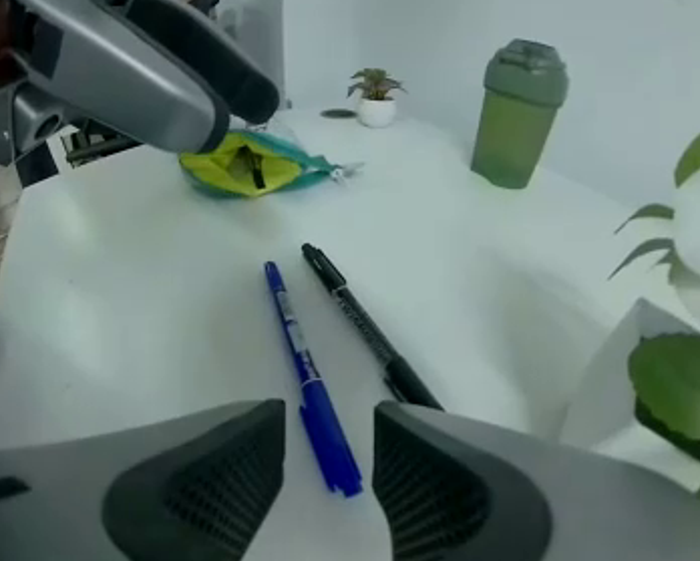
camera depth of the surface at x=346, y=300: 7 inches
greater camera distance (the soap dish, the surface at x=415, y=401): Not in the image
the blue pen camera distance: 6 inches
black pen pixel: x=361, y=328
